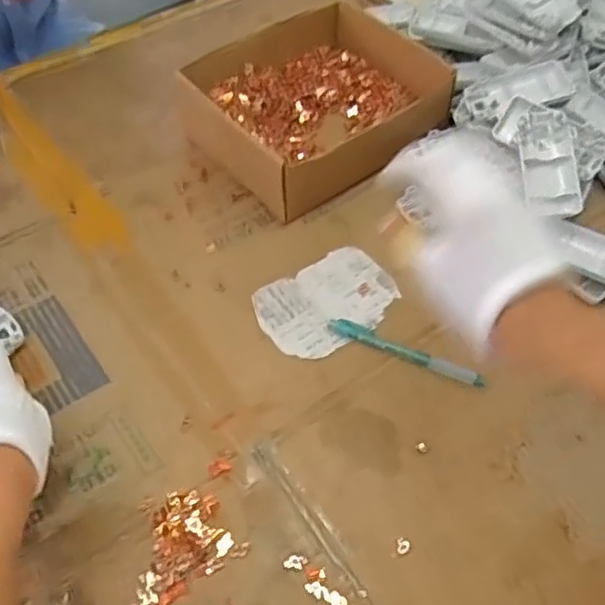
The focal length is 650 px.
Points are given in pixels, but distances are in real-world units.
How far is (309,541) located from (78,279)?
289 millimetres

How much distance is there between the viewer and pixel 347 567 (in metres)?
0.418

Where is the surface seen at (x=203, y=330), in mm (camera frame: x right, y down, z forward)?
(-79, 23, 522)

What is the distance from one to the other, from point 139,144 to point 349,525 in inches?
16.83

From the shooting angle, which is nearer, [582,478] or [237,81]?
[582,478]

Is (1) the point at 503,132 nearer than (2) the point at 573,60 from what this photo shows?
Yes

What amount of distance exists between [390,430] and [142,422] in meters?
0.182

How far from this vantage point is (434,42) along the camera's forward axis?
0.661 m

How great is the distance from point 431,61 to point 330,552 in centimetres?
45.1

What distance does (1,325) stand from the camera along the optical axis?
20.05 inches

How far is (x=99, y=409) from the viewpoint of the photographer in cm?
48.0

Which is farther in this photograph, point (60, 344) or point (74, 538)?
point (60, 344)

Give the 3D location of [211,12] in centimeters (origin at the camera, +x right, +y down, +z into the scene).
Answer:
(-11.0, -35.0, 79.1)

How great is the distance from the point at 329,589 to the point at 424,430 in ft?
0.428

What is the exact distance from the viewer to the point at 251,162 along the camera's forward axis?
576mm

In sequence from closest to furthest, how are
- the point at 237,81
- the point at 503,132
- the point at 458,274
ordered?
the point at 458,274 → the point at 503,132 → the point at 237,81

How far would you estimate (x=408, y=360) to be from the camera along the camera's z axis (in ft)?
1.643

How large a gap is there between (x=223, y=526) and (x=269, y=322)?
0.167 meters

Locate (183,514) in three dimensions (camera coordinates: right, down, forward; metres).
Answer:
(-0.080, 0.142, 0.433)

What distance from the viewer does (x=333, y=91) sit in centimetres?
67.3

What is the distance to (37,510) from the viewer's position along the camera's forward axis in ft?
1.428

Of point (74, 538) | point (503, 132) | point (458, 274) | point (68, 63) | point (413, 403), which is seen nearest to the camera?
point (458, 274)

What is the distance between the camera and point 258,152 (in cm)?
55.6
